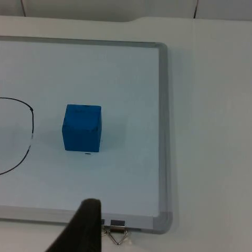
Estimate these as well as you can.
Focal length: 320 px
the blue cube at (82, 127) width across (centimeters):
5.4
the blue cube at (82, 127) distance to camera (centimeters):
43.1
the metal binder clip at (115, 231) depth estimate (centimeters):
39.4
